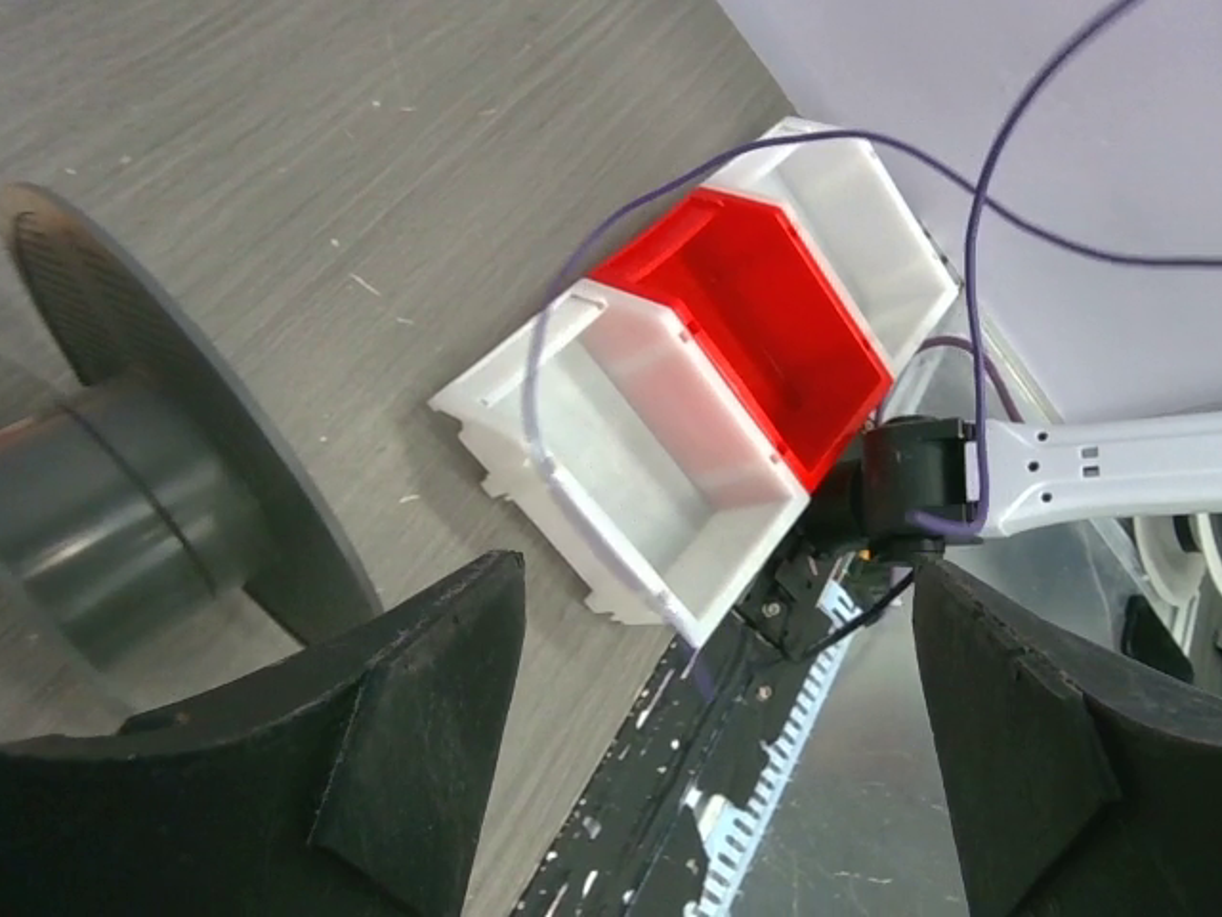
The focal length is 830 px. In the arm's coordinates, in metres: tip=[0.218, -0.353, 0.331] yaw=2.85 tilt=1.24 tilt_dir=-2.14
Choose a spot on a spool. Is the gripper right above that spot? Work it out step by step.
Spool: at (90, 497)
Where the gripper would land: (311, 642)
Offset right in the picture ≈ -0.093 m
Offset up in the picture ≈ 0.031 m
Picture right, in the arm's axes = (cos(yaw), sin(yaw)) = (cos(2.85), sin(2.85)) = (-0.958, 0.287)
Picture up, in the arm's axes = (-sin(yaw), cos(yaw)) = (-0.287, -0.958)
Move = offset right * picture right + offset up * picture up = -0.093 * (-0.958, 0.287) + 0.031 * (-0.287, -0.958) = (0.080, -0.056) m
Target = tip + move = (0.218, -0.353) + (0.080, -0.056) = (0.298, -0.409) m
Length of the move = sqrt(0.080^2 + (-0.056)^2) = 0.098 m
Lined up (within 0.02 m)? 0.098 >= 0.02, so no
